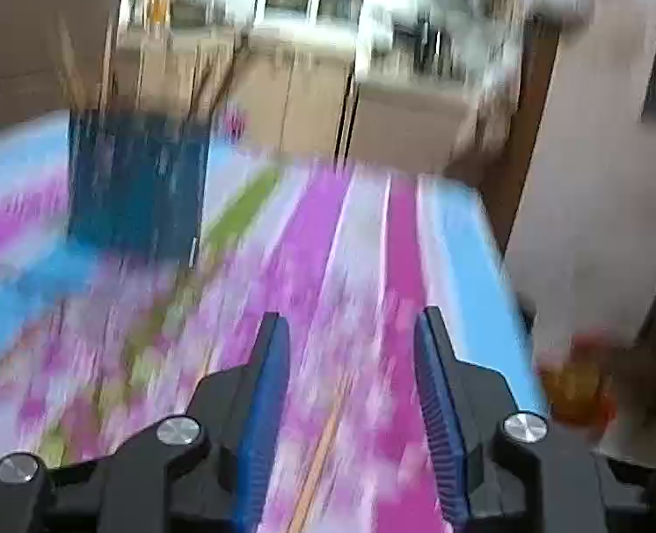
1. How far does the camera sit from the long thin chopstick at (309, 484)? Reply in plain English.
Seen from the camera, the long thin chopstick at (309, 484) lies at a depth of 31.0 cm.
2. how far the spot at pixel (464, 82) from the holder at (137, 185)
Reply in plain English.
Straight-line distance, the spot at pixel (464, 82) to the holder at (137, 185): 216.1 cm.
